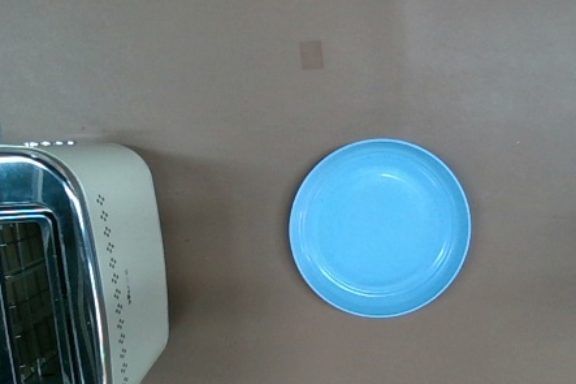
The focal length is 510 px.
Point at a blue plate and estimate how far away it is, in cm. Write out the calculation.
Location: (380, 219)
Endpoints: (290, 228), (470, 228)
Apparent span = 470 - 290 = 180 px
True span ~ 19.8 cm
Depth = focal length * true span / apparent span = 510 * 19.8 / 180 = 56.1 cm
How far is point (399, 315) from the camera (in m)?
0.591
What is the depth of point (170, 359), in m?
0.582
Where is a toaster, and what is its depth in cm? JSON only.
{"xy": [60, 219], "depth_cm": 37.3}
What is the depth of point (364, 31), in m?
0.538
